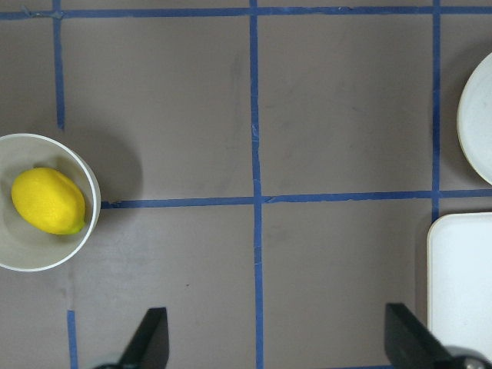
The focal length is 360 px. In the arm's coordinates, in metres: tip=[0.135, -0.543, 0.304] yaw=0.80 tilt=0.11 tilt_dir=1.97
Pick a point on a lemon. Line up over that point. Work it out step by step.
Lemon: at (48, 200)
Spot straight below the gripper: (247, 226)
Error right in the picture: about -0.224 m
Error up in the picture: about 0.041 m
Picture right, in the arm's axes = (cos(yaw), sin(yaw)) = (cos(0.80), sin(0.80)) = (0.697, 0.717)
Picture up, in the arm's axes = (-sin(yaw), cos(yaw)) = (-0.717, 0.697)
Move = error right * picture right + error up * picture up = -0.224 * (0.697, 0.717) + 0.041 * (-0.717, 0.697) = (-0.186, -0.132) m
Goal = tip + move = (0.135, -0.543) + (-0.186, -0.132) = (-0.051, -0.675) m
Length of the move = sqrt((-0.186)^2 + (-0.132)^2) = 0.228 m
Lined up before the move (within 0.02 m)? 0.228 >= 0.02, so no
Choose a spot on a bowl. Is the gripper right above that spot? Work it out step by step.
Bowl: at (29, 249)
Spot straight below the gripper: (247, 226)
Error right in the picture: about -0.263 m
Error up in the picture: about -0.019 m
Picture right, in the arm's axes = (cos(yaw), sin(yaw)) = (cos(0.80), sin(0.80)) = (0.697, 0.717)
Picture up, in the arm's axes = (-sin(yaw), cos(yaw)) = (-0.717, 0.697)
Move = error right * picture right + error up * picture up = -0.263 * (0.697, 0.717) + (-0.019) * (-0.717, 0.697) = (-0.170, -0.202) m
Goal = tip + move = (0.135, -0.543) + (-0.170, -0.202) = (-0.035, -0.745) m
Length of the move = sqrt((-0.170)^2 + (-0.202)^2) = 0.264 m
Lined up (within 0.02 m)? 0.264 >= 0.02, so no
